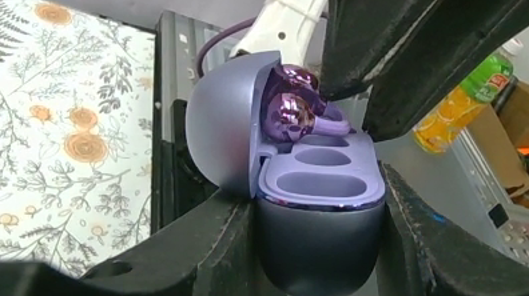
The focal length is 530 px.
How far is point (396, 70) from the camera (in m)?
0.16
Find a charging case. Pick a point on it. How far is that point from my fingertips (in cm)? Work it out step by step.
Where the fingertips would meet: at (321, 170), depth: about 14.9 cm
Charging case: at (317, 186), depth: about 10.9 cm
Ahead = object depth - fingertip depth = 10.9 - 14.9 = -4.0 cm
Right of the fingertips: about 0.0 cm
Down from the fingertips: about -0.2 cm
Straight-line distance = sqrt(ahead^2 + right^2 + down^2) = sqrt((-4.0)^2 + 0.0^2 + (-0.2)^2) = 4.0 cm
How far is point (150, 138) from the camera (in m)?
0.56
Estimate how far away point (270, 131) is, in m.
0.12
